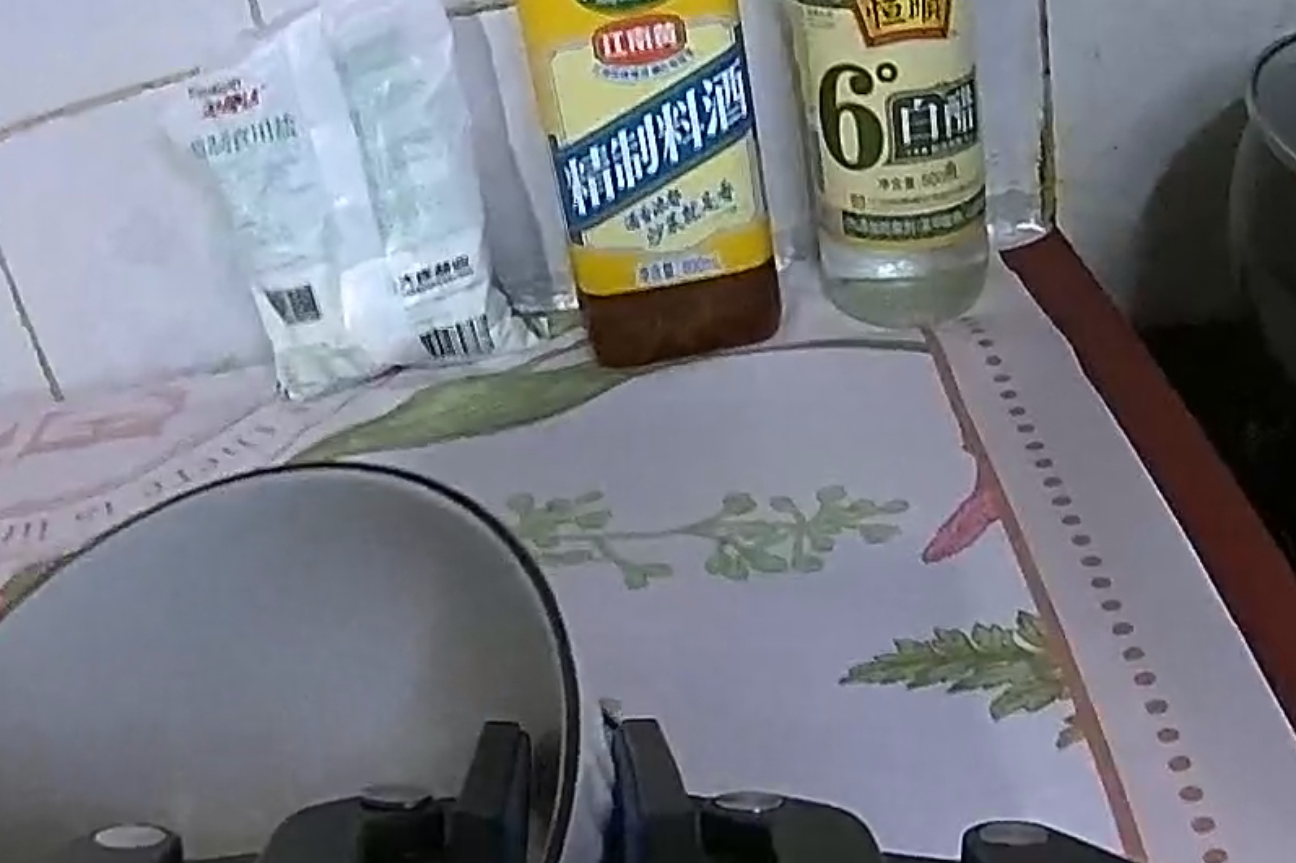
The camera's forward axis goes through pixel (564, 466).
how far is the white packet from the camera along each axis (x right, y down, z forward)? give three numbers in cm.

(-8.3, -12.4, 42.8)

